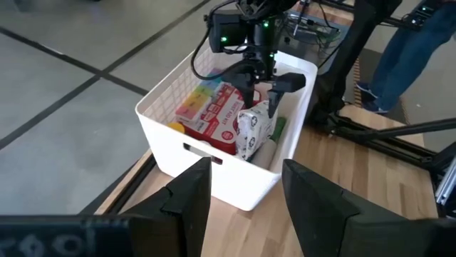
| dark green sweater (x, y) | Not in the image. |
| packet (x, y) | (x=254, y=132) |
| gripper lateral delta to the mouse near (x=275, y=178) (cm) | No mouse visible. |
